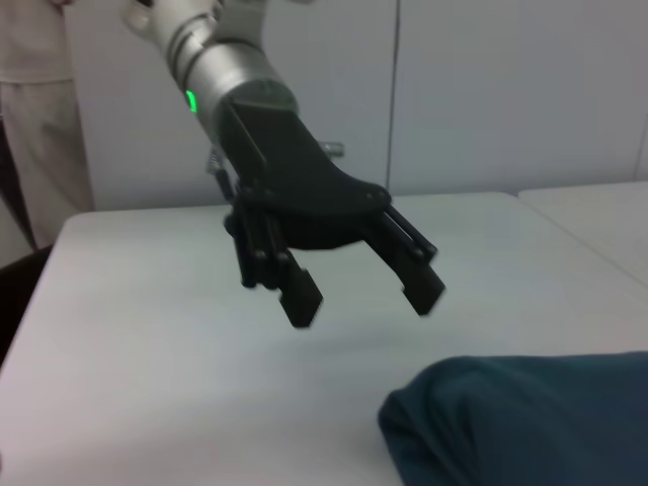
The camera is separated from the point at (513, 175) by 0.903 metres.
The point at (534, 341) appears at a camera distance of 0.528 metres.
The camera's distance to the point at (566, 297) comes out to 0.603 metres.
Along the camera's viewing axis, the point at (506, 66) is 0.828 metres out.
Comparing the point at (378, 402) with the point at (352, 319), the nearer to the camera is the point at (378, 402).
The camera's distance to the point at (629, 90) comes out to 0.880 metres.
The actual distance between the point at (566, 297) and the point at (352, 319) is close to 0.216 metres.
